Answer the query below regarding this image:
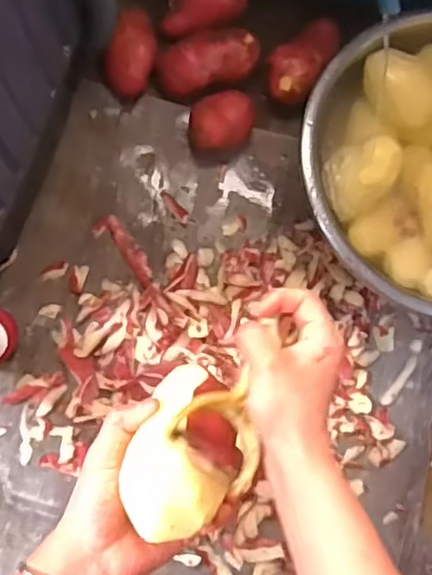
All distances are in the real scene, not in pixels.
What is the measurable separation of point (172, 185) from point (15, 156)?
0.235 m

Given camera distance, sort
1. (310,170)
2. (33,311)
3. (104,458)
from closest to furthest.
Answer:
(104,458) → (310,170) → (33,311)

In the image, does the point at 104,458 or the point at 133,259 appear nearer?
the point at 104,458

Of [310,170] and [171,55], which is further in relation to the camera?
[171,55]

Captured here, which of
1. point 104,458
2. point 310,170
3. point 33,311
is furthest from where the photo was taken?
point 33,311

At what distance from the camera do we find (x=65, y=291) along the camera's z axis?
0.809 metres

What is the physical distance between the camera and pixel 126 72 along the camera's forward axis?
83.8 centimetres

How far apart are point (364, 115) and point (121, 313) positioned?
39.7 centimetres

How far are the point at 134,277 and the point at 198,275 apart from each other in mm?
82

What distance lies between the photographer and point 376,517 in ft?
2.537

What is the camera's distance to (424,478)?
2.578ft

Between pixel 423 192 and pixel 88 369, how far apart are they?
45.9 cm

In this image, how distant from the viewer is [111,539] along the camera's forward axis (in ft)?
1.301

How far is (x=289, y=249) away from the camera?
2.717 ft

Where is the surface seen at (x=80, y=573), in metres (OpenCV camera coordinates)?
(-0.083, 0.176, 0.387)

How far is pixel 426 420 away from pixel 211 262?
335 millimetres

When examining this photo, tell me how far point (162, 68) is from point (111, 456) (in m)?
0.593

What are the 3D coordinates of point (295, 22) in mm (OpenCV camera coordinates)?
(111, -376, 892)

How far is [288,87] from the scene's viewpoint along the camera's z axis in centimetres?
82.7

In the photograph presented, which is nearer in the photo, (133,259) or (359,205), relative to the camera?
(359,205)

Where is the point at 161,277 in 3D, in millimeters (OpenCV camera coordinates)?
(-71, -13, 808)

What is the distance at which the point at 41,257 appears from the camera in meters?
0.816

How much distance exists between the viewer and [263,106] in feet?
2.839
